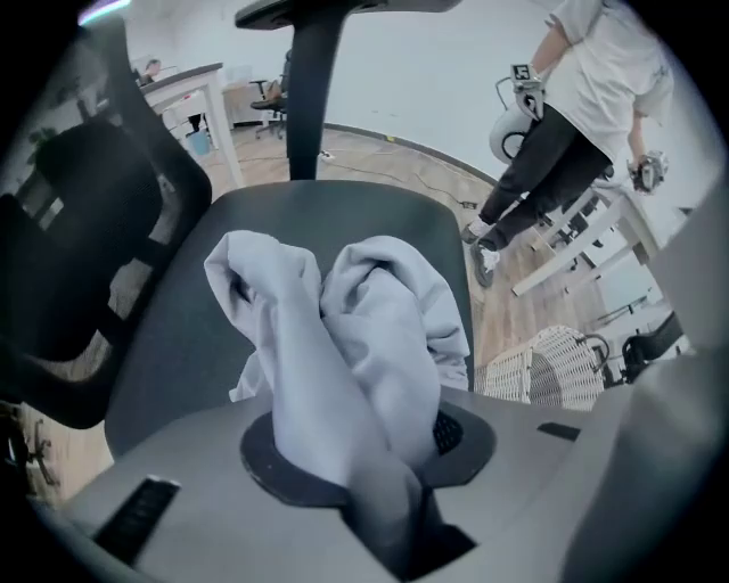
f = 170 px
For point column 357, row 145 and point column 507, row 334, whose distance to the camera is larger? I think point column 357, row 145.
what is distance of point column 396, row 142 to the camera 63.8 inches or so.
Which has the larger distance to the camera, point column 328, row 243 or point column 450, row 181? That's point column 450, row 181.
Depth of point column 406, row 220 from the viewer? Estimated at 8.0 inches.
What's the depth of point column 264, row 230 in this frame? Maybe 7.5 inches.
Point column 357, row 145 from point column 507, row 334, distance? Around 79.2 inches, point to point.
